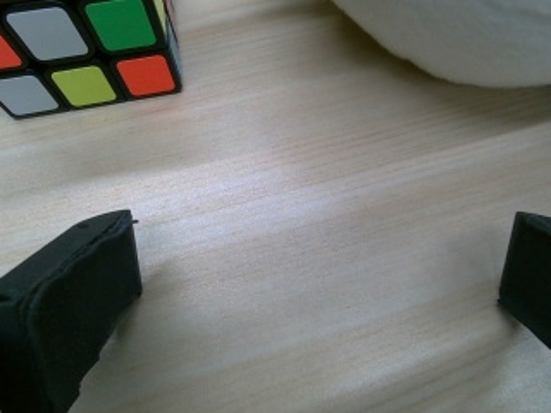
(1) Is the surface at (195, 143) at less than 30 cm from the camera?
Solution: Yes
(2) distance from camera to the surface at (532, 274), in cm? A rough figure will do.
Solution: 8 cm
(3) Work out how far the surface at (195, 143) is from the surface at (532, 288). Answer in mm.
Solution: 98 mm
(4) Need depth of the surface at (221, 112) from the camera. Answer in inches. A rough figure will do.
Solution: 5 in
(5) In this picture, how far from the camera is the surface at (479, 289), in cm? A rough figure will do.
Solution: 10 cm
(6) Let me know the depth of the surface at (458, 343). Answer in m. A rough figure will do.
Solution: 0.09 m
